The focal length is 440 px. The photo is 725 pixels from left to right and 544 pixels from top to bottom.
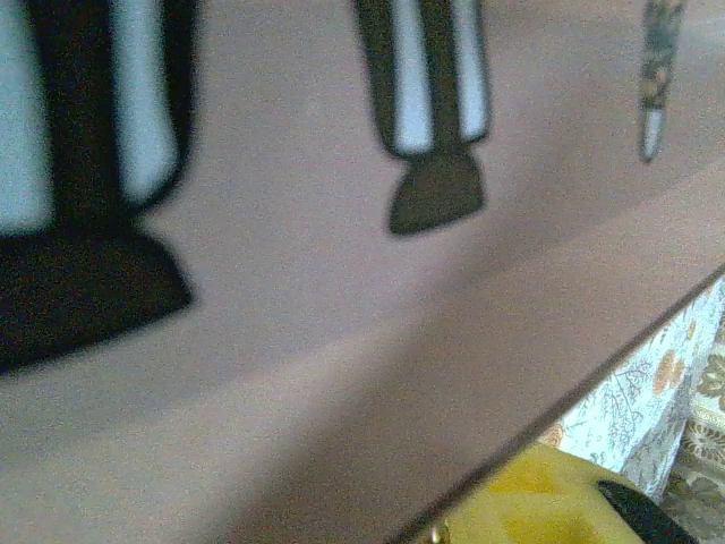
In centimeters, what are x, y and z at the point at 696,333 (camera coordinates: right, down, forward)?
(29.6, 5.5, 39.2)

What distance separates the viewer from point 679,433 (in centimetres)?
43.6

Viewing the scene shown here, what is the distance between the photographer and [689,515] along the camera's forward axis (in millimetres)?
472

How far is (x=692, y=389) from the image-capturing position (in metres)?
0.430

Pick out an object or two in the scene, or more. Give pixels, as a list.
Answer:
- pink box [341,341]

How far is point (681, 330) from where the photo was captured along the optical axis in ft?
1.176

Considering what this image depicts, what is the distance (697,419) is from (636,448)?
0.201 m

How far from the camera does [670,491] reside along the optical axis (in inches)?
19.19

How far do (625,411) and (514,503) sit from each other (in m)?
0.315

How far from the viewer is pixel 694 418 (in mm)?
487

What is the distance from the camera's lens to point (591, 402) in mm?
269

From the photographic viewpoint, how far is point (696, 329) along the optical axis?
38.9 centimetres

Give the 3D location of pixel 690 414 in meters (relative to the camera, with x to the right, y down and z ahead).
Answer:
(0.364, 0.159, 0.491)
